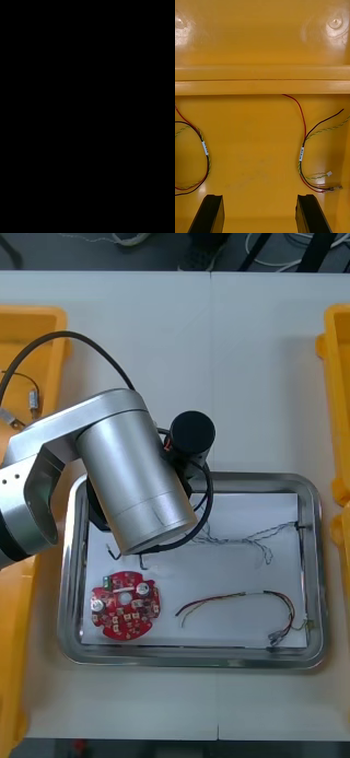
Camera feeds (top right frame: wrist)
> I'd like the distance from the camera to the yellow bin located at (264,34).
223 millimetres
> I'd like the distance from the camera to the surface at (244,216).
292 millimetres
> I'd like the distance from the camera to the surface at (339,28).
226 millimetres
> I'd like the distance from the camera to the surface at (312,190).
283 millimetres
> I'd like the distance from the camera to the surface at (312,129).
256 millimetres
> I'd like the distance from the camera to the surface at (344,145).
266 millimetres
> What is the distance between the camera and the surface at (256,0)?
213 millimetres
